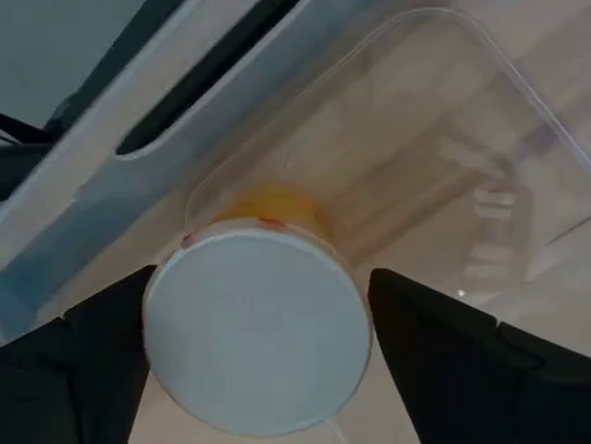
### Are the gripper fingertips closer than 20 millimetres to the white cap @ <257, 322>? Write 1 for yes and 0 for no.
0

